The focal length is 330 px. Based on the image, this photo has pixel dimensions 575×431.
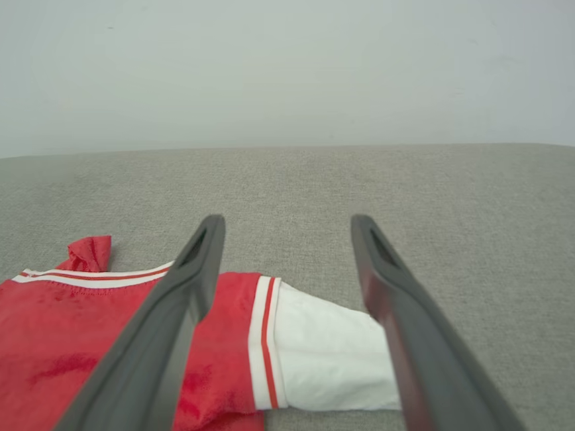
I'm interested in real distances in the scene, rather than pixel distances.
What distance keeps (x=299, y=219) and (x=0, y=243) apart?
1.059ft

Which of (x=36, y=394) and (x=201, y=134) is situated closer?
(x=36, y=394)

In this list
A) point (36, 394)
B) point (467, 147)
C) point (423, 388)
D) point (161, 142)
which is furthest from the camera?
point (161, 142)

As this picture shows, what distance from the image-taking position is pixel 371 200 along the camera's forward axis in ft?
1.110

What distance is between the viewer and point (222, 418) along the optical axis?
18.6 centimetres

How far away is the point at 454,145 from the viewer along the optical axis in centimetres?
43.9

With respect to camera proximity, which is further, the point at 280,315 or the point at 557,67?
the point at 557,67

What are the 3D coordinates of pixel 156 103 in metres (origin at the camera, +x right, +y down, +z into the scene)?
(-0.255, -0.218, 0.619)

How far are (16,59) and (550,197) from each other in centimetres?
88.9

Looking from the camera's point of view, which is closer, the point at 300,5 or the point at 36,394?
the point at 36,394

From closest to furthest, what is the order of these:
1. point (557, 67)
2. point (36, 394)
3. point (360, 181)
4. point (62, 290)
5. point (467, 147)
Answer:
point (36, 394), point (62, 290), point (360, 181), point (467, 147), point (557, 67)

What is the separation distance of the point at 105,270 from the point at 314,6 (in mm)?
468

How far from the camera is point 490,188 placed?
345 millimetres

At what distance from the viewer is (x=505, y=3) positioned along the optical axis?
0.457 meters

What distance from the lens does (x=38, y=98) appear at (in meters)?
0.647

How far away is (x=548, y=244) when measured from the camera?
0.277 m

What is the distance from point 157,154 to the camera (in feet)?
1.614

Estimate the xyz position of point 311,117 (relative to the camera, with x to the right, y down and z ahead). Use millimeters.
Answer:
(45, -183, 599)

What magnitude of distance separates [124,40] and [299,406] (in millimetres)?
627

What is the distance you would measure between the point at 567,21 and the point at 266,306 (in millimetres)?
603

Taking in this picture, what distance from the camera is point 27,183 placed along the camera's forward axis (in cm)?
44.5

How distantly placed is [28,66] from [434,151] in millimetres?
752

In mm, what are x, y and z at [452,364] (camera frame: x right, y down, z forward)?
(32, 29, 63)
